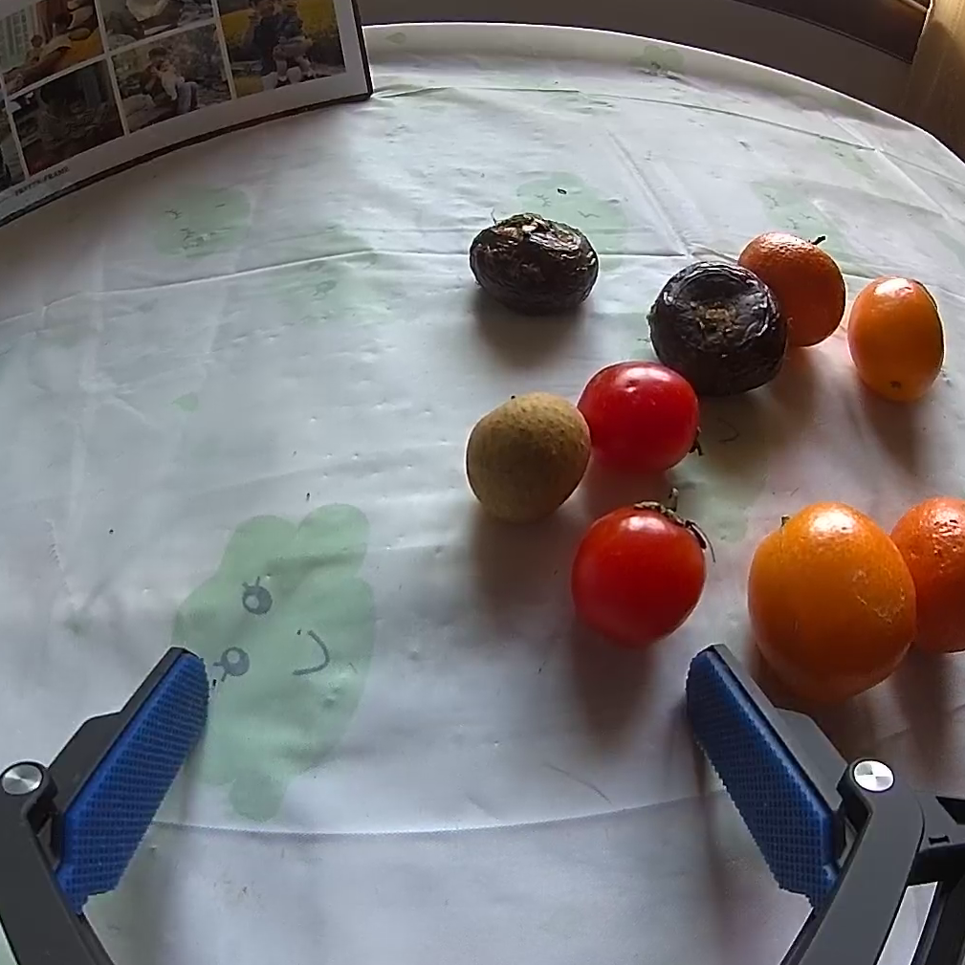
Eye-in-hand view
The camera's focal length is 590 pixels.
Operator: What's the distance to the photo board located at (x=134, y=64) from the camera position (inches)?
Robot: 9.0
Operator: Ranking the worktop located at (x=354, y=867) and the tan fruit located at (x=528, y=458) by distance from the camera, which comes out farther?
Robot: tan fruit
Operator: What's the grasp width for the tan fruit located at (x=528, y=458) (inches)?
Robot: 1.0
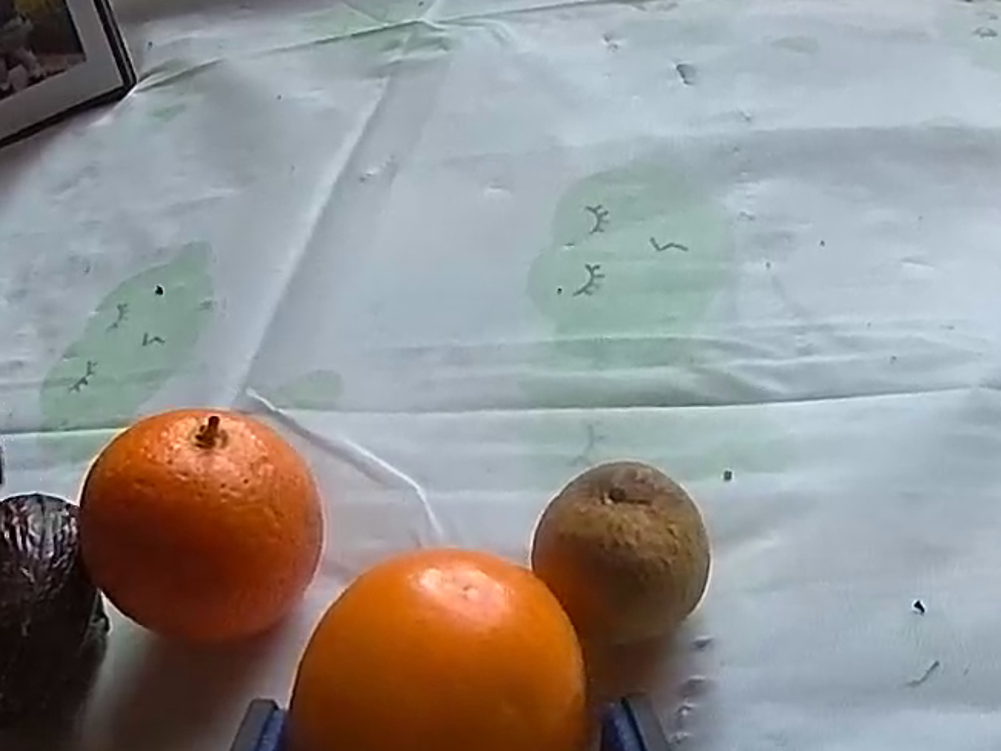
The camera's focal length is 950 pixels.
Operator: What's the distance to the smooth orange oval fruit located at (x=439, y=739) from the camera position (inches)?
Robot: 4.1
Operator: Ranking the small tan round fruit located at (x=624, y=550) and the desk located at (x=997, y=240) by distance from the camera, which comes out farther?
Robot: desk
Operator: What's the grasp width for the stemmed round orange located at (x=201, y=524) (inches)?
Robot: 1.6
